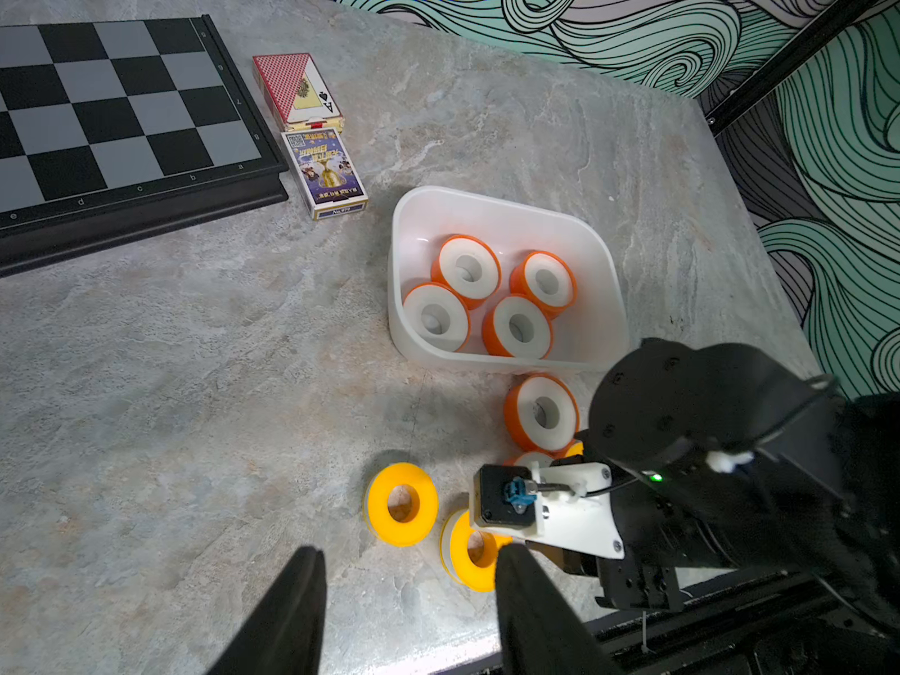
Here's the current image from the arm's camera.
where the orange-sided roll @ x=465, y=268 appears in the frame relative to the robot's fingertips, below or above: above
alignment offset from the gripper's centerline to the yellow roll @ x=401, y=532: left: 0.008 m, down: 0.175 m
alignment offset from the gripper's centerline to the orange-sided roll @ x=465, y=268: right: 0.059 m, down: 0.031 m
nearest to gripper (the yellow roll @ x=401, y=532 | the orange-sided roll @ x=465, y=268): the yellow roll
